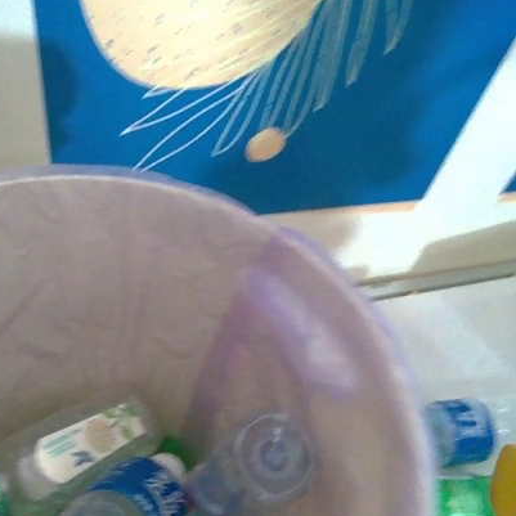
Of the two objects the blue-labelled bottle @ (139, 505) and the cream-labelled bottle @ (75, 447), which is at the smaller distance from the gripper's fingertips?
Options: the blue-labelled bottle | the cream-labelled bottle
the blue-labelled bottle
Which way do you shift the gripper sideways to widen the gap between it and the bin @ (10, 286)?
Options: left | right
right
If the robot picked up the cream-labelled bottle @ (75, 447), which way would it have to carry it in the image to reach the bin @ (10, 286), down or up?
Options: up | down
up
